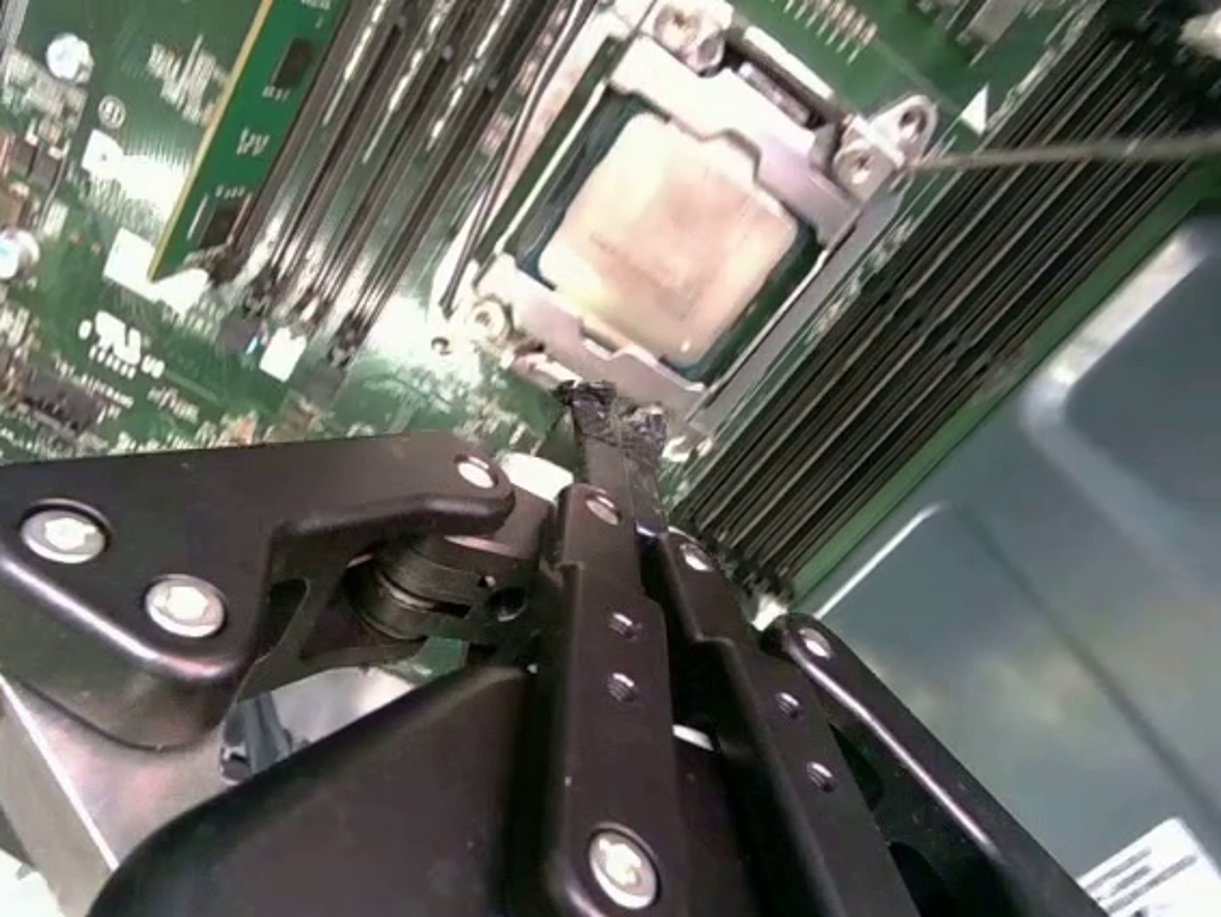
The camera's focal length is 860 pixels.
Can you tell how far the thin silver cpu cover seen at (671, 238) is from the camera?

Somewhere near 0.178m.

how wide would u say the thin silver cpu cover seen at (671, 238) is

0.043m or so.

